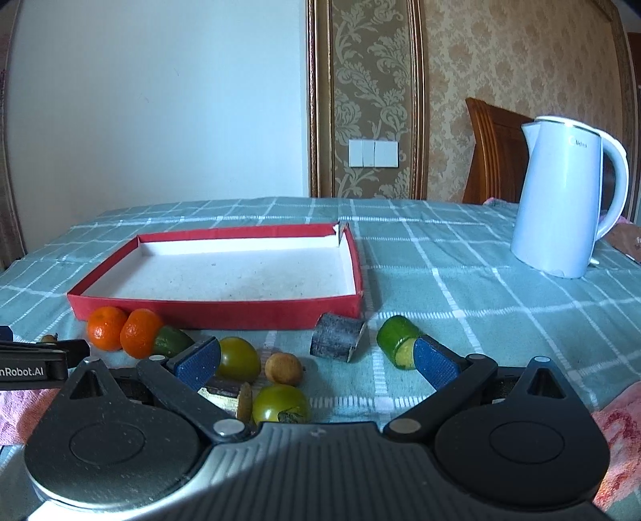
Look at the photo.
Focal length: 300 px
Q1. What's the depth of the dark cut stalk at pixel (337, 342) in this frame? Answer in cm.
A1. 20.6

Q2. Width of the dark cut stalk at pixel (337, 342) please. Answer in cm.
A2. 3.3

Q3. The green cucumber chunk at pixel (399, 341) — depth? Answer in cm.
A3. 20.4

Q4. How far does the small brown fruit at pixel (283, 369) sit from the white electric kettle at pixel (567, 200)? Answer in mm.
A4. 423

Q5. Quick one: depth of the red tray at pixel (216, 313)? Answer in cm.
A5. 24.2

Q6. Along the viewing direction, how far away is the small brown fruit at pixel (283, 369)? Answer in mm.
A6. 190

